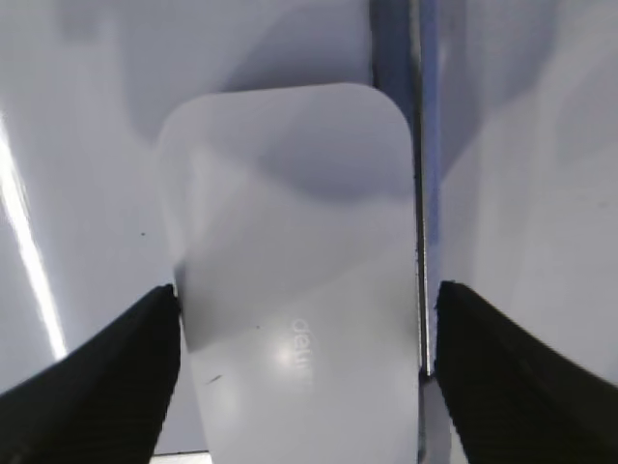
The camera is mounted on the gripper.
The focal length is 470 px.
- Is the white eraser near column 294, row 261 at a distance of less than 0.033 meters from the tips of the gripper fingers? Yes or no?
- Yes.
